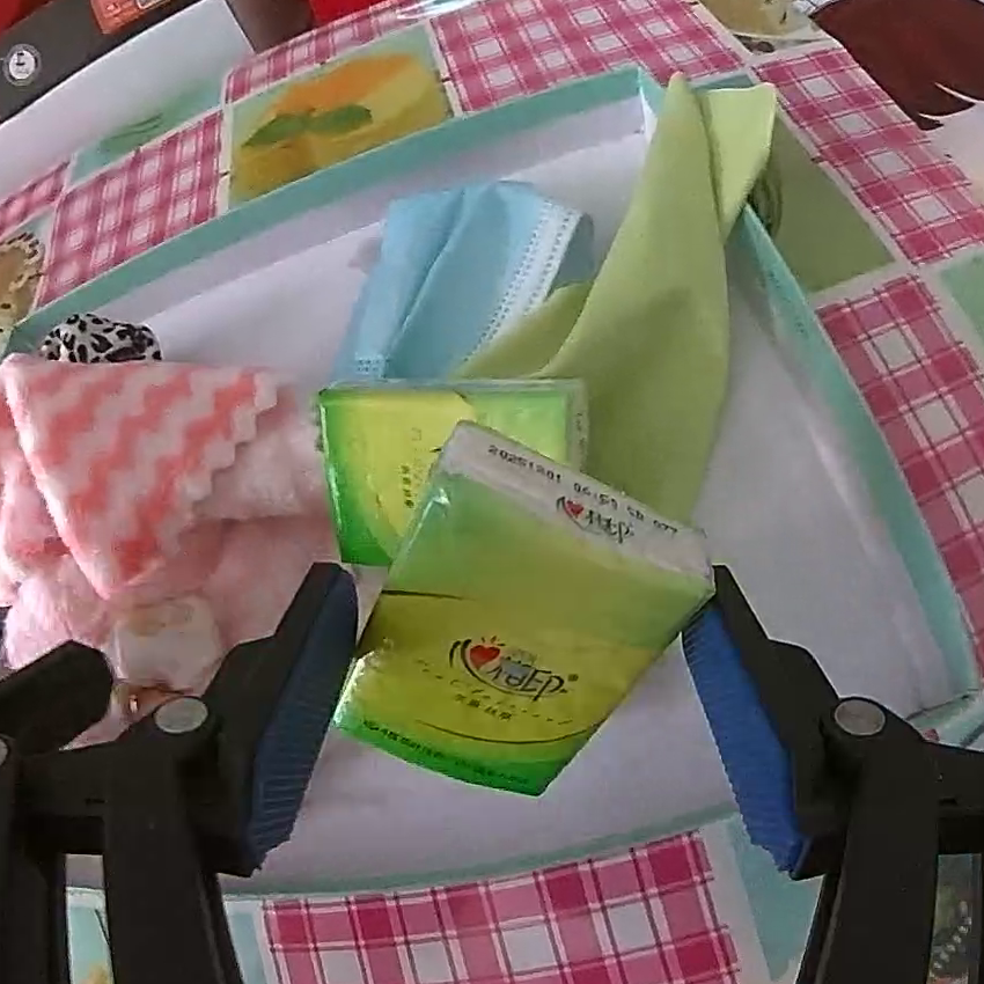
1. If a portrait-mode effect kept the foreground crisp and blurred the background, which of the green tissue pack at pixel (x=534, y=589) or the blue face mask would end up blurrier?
the blue face mask
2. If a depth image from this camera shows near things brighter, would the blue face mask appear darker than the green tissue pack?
yes
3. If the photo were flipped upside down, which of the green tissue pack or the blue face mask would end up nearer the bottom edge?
the blue face mask
